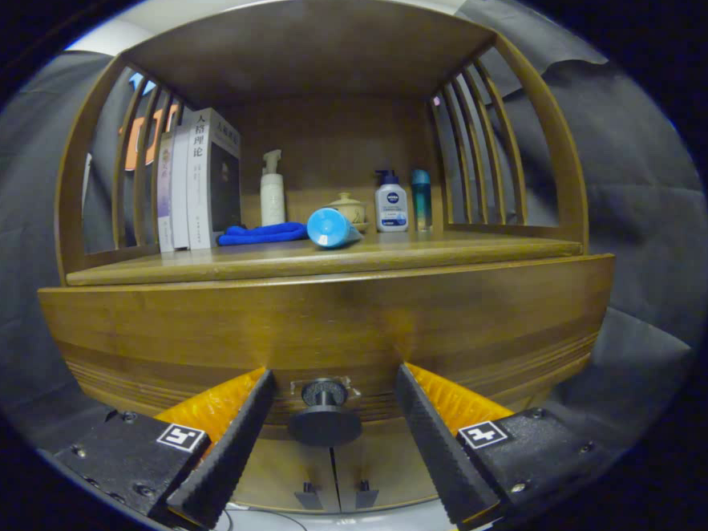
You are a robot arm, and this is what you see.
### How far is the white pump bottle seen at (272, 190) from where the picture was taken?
18 inches

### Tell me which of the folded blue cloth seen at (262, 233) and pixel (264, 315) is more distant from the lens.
the folded blue cloth seen at (262, 233)

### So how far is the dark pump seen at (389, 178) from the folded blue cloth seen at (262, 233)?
11 inches

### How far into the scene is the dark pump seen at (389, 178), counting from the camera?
19 inches

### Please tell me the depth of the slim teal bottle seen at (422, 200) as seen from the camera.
20 inches

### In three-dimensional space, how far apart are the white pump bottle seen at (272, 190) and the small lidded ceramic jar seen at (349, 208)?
6 inches

